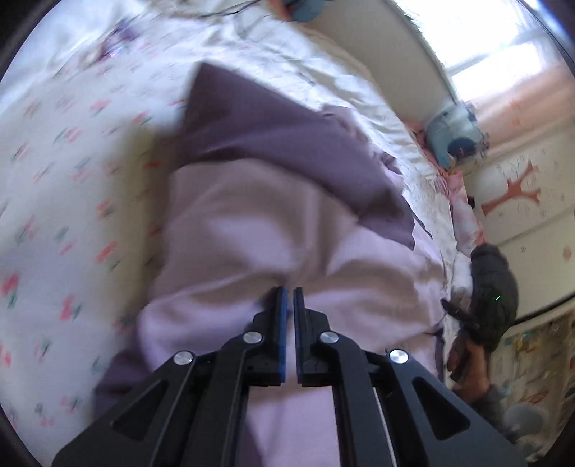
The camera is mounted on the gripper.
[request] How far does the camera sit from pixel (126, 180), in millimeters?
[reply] 114 millimeters
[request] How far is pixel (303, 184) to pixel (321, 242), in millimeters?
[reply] 35 millimeters
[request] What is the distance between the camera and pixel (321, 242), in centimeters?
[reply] 12.7 centimeters
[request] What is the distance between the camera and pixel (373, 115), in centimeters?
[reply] 59.4 centimeters
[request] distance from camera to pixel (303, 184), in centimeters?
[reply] 12.3 centimeters
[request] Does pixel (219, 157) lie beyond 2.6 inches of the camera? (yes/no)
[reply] yes
